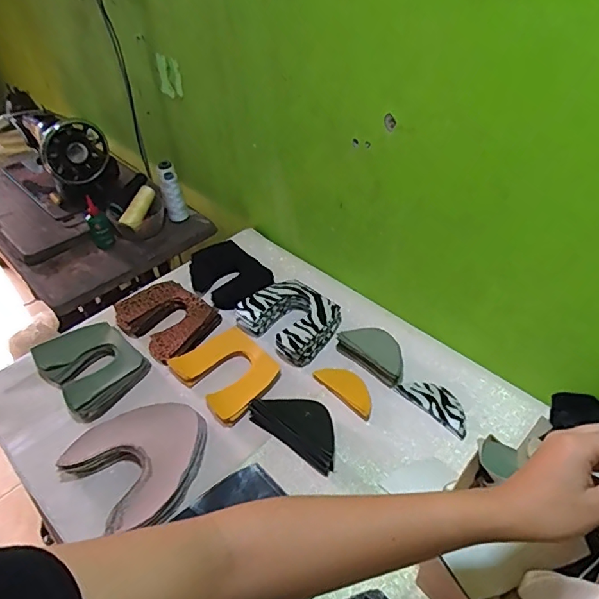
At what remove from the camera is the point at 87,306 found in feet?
3.330

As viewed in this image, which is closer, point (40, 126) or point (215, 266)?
point (215, 266)

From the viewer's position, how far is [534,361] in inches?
27.72

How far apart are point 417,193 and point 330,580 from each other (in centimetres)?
51.6

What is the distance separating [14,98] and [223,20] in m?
0.706

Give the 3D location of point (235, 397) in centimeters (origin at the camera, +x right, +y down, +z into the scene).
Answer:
(-9.6, 14.9, 73.1)

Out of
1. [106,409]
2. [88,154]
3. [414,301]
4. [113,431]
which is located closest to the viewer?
[113,431]

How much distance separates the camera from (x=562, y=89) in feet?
1.578

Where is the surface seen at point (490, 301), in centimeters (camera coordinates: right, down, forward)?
(28.1, 0.3, 71.2)

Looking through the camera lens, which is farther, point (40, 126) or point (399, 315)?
point (40, 126)

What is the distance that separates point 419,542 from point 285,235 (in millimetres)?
773

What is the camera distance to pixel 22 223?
3.797 ft

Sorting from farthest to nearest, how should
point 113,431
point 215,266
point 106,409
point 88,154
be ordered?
point 88,154, point 215,266, point 106,409, point 113,431

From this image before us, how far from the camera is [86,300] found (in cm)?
100.2

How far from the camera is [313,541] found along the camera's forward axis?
32.8 cm

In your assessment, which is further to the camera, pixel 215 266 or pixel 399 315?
pixel 215 266

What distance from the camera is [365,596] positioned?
1.739ft

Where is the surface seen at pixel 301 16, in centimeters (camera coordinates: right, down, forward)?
(0.3, -42.3, 72.5)

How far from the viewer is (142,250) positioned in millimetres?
1075

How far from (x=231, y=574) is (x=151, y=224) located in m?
0.913

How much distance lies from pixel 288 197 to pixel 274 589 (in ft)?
2.453

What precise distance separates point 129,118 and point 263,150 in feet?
1.636

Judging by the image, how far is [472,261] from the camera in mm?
685
